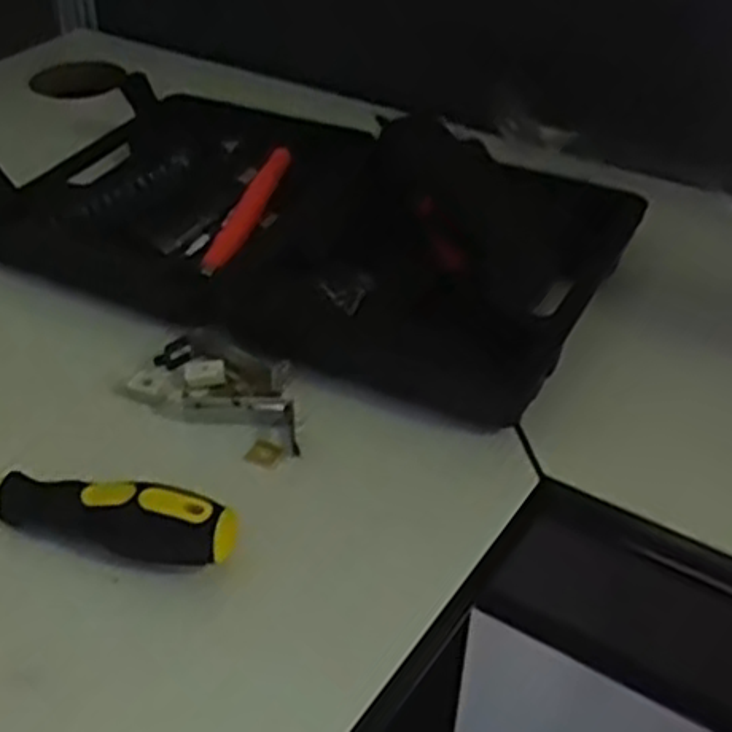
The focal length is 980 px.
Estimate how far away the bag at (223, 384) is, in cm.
47.4
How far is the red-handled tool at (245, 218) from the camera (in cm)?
58.1
